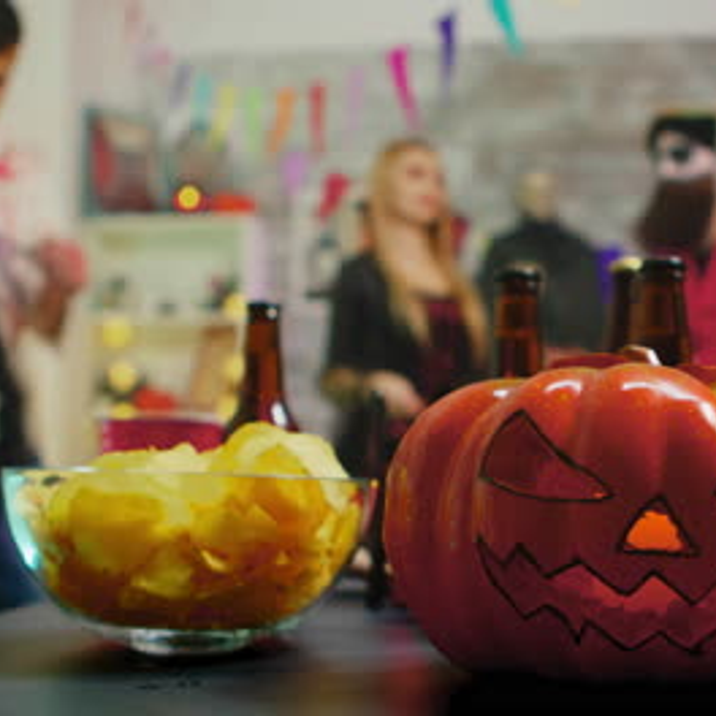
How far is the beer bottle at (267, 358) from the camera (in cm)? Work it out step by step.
Endpoints: (259, 299), (265, 422)
Real size ≈ 8.9 cm
Size in pixels = sqrt((265 - 259)^2 + (422 - 299)^2) = 123 px
Focal length ≈ 1110 px
Distance from the camera = focal length * real size / size in pixels = 1110 * 8.9 / 123 = 80.3 cm
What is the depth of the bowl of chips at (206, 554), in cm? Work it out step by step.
Endpoints: (18, 552), (369, 484)
Real size ≈ 17.5 cm
Size in pixels = sqrt((369 - 18)^2 + (552 - 484)^2) = 358 px
Distance from the camera = focal length * real size / size in pixels = 1110 * 17.5 / 358 = 54.3 cm
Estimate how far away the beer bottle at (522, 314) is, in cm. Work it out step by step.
Endpoints: (518, 265), (520, 377)
Real size ≈ 6.8 cm
Size in pixels = sqrt((520 - 518)^2 + (377 - 265)^2) = 112 px
Distance from the camera = focal length * real size / size in pixels = 1110 * 6.8 / 112 = 67.4 cm
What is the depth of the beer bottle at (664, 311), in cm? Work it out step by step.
Endpoints: (656, 257), (664, 365)
Real size ≈ 5.6 cm
Size in pixels = sqrt((664 - 656)^2 + (365 - 257)^2) = 108 px
Distance from the camera = focal length * real size / size in pixels = 1110 * 5.6 / 108 = 57.6 cm
